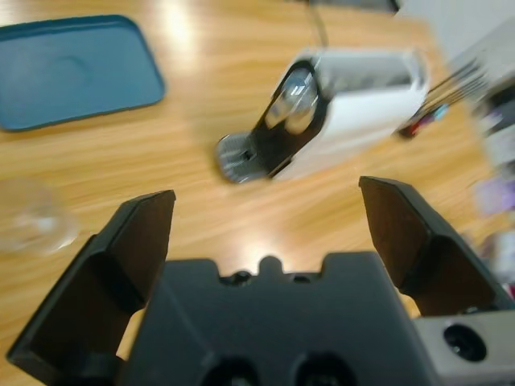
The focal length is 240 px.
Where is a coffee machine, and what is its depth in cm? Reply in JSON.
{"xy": [354, 108], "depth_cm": 27.4}
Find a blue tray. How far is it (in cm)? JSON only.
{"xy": [76, 67], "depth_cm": 35.7}
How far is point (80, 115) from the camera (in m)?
0.34
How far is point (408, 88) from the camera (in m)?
0.32
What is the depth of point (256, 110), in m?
0.47
